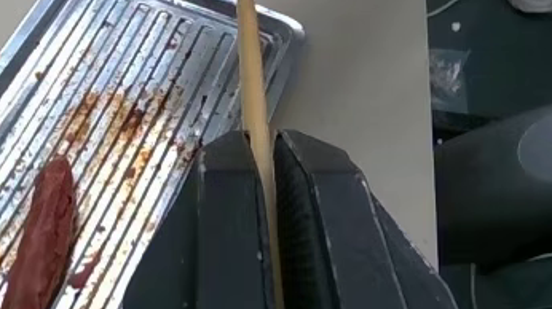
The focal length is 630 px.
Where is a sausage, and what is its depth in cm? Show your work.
Location: (47, 241)
Opposite edges: (13, 263), (63, 278)
Apparent size = √((63 − 13)² + (278 − 263)²) = 52 px
Physical size ≈ 2.2 cm
Depth = focal length × physical size / apparent size = 630 × 2.2 / 52 = 26.7 cm
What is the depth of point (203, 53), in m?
0.34
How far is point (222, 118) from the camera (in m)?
0.31
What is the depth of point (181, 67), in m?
0.33
